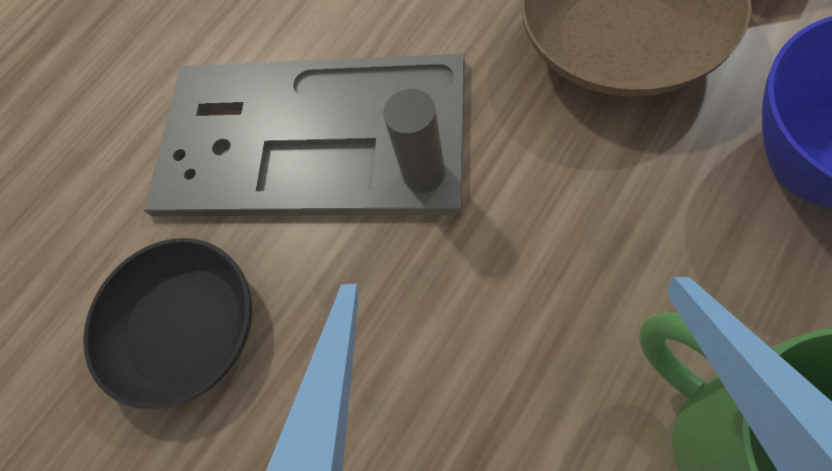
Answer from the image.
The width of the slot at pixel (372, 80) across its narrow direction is 1.9 centimetres.
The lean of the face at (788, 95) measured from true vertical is 26 degrees.
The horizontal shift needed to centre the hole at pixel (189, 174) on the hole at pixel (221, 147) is 2.4 centimetres.
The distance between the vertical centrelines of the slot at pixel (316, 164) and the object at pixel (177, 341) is 11.1 centimetres.
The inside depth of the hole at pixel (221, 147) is 0.6 centimetres.
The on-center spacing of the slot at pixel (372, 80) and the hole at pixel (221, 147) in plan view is 9.6 centimetres.
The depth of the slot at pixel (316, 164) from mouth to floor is 0.6 centimetres.
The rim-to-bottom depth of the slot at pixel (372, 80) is 0.3 centimetres.
